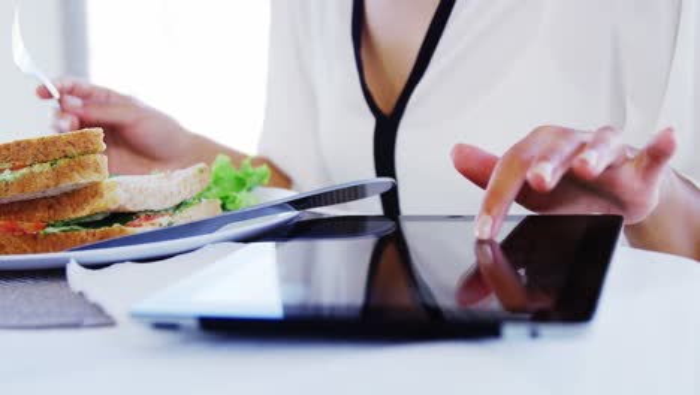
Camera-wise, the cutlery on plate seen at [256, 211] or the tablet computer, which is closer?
The tablet computer.
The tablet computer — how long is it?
About 8.4 inches.
